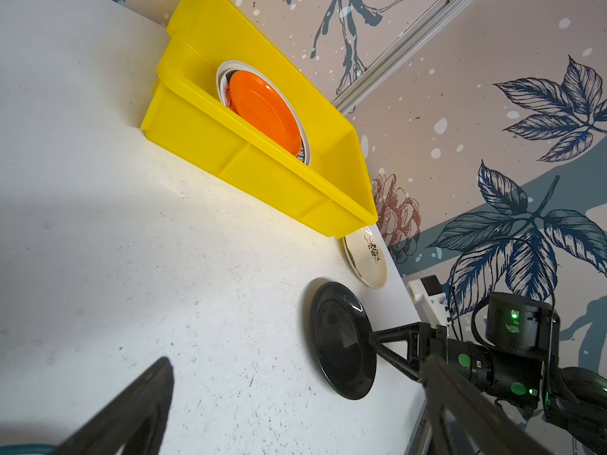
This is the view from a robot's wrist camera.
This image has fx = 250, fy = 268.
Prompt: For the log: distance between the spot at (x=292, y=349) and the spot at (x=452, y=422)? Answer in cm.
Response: 26.4

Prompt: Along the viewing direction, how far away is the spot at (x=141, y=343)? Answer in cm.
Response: 21.3

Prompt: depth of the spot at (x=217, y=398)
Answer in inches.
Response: 9.4

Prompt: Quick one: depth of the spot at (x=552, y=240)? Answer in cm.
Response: 52.8

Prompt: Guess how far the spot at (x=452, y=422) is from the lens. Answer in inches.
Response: 3.2

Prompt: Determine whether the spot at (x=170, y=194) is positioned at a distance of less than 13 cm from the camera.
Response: No

